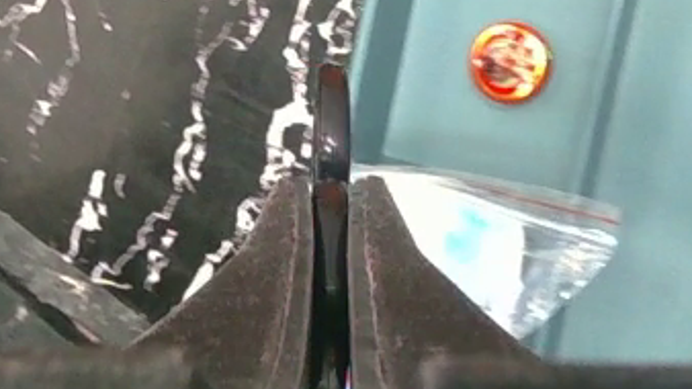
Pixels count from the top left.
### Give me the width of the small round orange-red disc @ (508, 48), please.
26 mm

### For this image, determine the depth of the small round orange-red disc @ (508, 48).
284 mm

